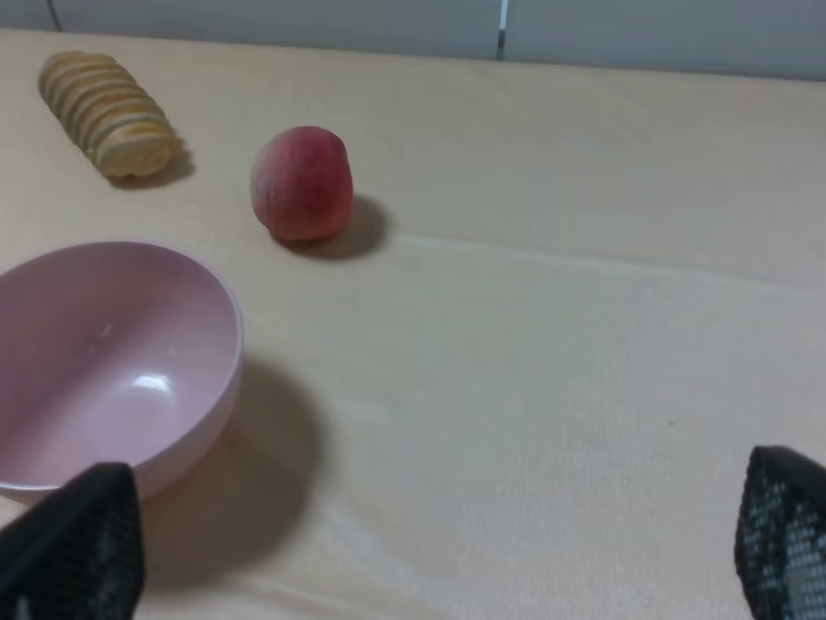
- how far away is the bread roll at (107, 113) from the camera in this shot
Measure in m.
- 0.551 m
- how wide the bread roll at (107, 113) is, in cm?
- 6.3 cm
